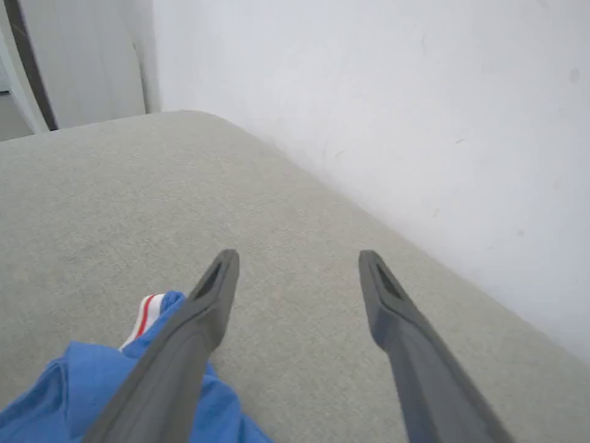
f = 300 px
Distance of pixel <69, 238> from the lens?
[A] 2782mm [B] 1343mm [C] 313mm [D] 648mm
[C]
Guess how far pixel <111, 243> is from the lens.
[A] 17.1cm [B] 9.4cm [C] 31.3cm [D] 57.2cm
[C]
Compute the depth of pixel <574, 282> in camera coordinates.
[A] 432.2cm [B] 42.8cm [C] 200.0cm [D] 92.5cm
[B]
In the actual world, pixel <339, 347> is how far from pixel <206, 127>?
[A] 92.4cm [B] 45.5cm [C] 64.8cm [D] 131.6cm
[B]
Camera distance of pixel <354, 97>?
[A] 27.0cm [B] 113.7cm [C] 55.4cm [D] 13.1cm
[C]
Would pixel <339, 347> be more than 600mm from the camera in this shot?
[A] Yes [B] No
[B]
